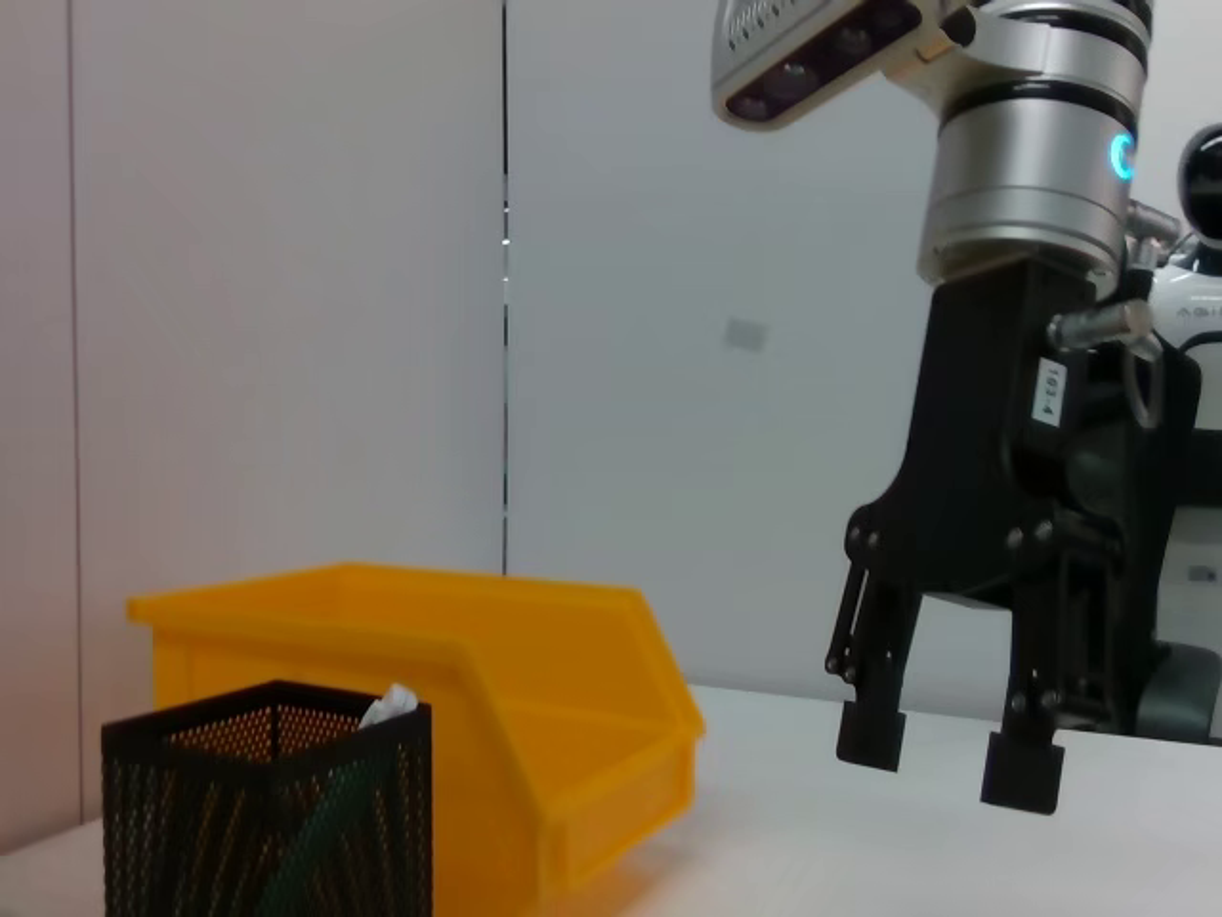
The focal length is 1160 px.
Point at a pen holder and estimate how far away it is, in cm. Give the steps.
Location: (270, 812)
Edge pixels: (104, 799), (430, 799)
Size in the image = 430 - 104 = 326 px
Real size ≈ 9.6 cm
Distance from the camera = focal length × real size / size in the image = 1160 × 9.6 / 326 = 34.2 cm
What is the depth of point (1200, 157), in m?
2.065
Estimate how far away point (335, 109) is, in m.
0.742
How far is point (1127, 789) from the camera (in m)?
0.639
